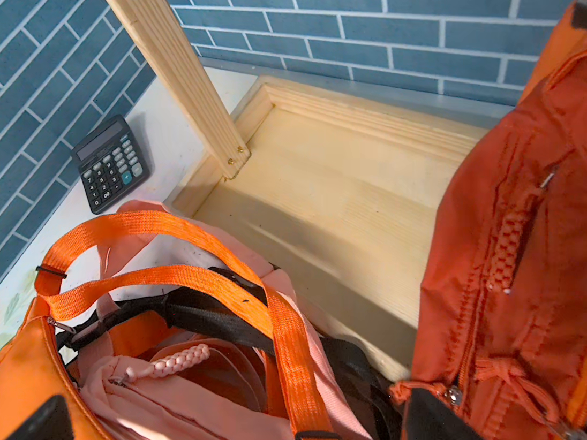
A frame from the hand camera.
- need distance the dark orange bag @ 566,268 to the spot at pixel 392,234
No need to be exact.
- about 16 cm
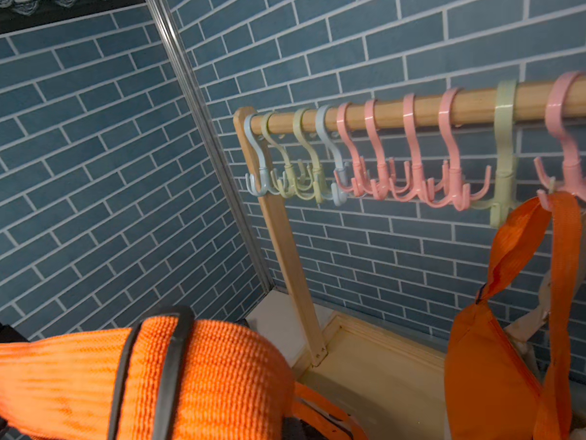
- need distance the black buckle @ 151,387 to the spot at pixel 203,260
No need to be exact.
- about 91 cm
